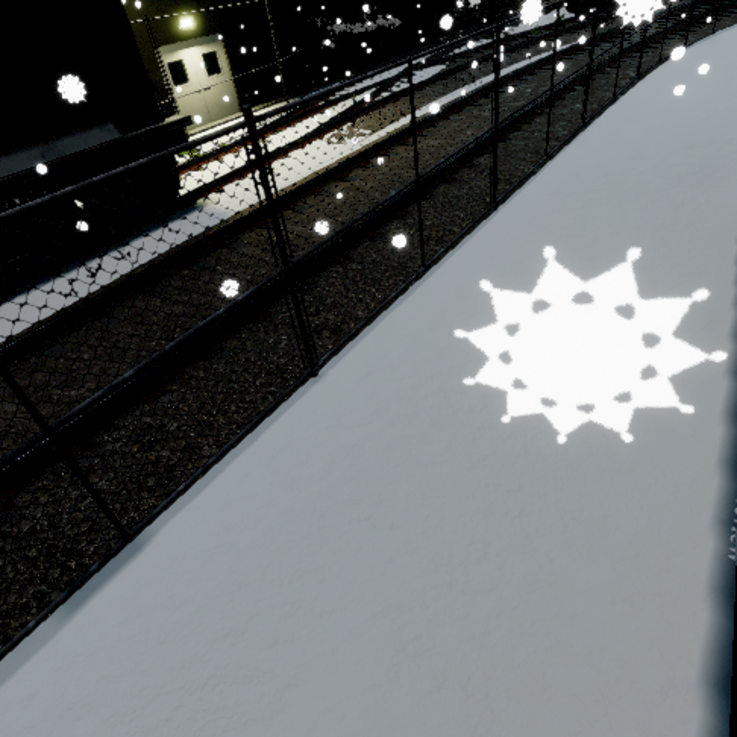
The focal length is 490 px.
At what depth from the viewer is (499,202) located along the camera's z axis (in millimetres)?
7183

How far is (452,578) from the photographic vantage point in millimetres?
2988

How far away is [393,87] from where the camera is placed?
16129 mm

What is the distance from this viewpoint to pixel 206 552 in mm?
3016

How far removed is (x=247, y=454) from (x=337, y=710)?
1874 millimetres

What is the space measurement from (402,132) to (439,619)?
985 cm

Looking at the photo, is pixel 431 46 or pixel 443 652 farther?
pixel 431 46

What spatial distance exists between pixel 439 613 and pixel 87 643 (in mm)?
2064

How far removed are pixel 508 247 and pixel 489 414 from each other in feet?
9.15

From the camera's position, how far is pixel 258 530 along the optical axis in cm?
312

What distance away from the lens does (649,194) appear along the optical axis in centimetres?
719

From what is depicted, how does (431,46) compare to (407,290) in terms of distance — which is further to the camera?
(431,46)

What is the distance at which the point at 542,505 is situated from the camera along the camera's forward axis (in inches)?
134

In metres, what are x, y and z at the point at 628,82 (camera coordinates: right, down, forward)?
(5.96, -6.56, 11.96)

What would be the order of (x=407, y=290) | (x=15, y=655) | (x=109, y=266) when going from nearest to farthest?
(x=15, y=655)
(x=407, y=290)
(x=109, y=266)

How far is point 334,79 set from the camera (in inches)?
829

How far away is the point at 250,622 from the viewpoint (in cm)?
266

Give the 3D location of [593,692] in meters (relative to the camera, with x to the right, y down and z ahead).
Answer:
(1.15, 1.67, 2.49)

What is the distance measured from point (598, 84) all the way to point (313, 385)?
38.3ft

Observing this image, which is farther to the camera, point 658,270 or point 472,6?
point 472,6

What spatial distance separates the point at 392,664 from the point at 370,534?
2.47 ft

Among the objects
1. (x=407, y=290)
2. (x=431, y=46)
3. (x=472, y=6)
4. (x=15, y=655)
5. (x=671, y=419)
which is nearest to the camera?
(x=15, y=655)

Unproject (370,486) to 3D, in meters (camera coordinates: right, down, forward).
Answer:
(0.01, 0.83, 3.37)
